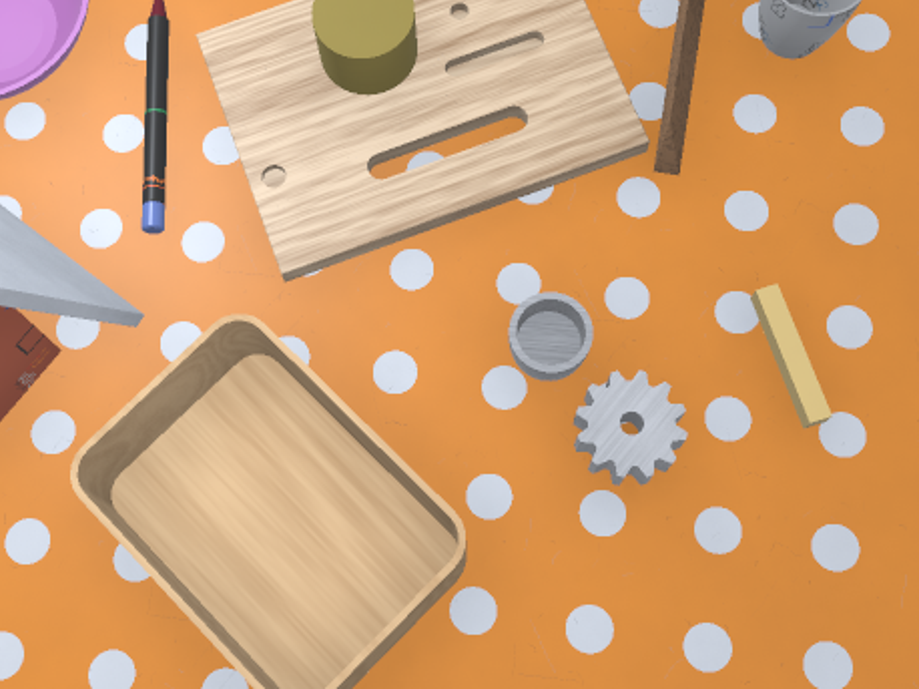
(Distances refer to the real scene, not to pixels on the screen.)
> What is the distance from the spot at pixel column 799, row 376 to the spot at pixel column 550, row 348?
12 cm.
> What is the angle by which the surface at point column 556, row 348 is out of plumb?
90 degrees.
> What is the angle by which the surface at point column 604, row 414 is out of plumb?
90 degrees.
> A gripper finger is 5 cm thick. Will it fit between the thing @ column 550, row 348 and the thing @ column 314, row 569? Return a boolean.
True
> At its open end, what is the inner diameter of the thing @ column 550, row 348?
3 cm.
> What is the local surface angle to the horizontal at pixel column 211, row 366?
90 degrees.
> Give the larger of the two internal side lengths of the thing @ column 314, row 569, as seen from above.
15 cm.
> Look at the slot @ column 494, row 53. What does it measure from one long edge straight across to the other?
1 cm.
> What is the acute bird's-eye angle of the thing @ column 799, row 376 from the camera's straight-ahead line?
16 degrees.
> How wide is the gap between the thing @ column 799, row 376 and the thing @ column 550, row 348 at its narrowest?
9 cm.
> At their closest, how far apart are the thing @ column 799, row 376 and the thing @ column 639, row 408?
6 cm.
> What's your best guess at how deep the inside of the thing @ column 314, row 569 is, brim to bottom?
6 cm.
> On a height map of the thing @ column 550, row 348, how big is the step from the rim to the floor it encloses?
2 cm.
